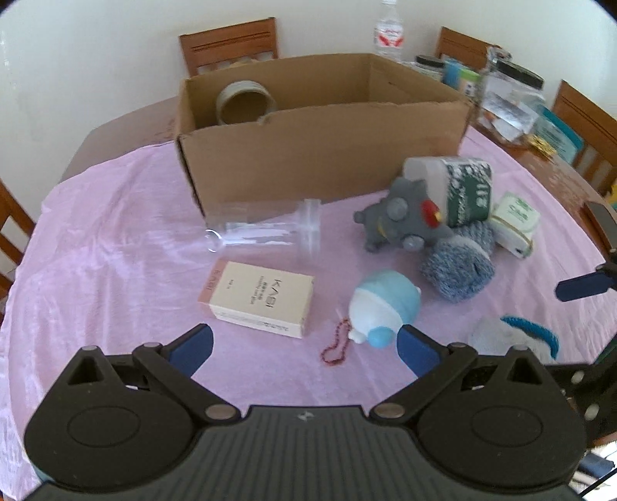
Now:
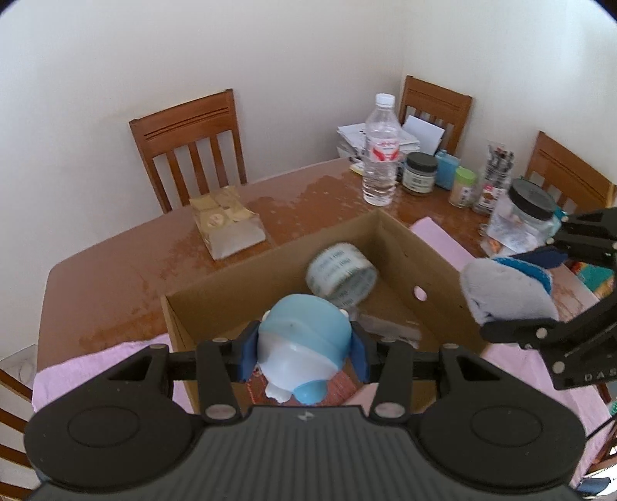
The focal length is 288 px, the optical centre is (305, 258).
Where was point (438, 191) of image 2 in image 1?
hidden
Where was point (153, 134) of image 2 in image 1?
[200, 47]
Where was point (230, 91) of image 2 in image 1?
[273, 19]
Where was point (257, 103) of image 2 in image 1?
[297, 32]
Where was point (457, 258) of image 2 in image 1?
hidden
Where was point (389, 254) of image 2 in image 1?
[379, 89]
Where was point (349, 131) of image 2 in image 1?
hidden
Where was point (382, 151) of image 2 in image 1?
[387, 37]
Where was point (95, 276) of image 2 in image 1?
[131, 124]
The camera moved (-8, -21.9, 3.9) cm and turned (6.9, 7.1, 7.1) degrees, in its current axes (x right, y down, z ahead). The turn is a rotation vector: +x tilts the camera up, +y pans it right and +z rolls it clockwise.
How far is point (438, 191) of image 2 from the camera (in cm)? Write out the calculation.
Same point in image 1: hidden, so can't triangulate
Depth ≈ 59.6 cm
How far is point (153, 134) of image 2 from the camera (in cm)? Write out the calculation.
Same point in image 1: (200, 47)
Lens distortion: too large to triangulate
Depth ≈ 80.4 cm
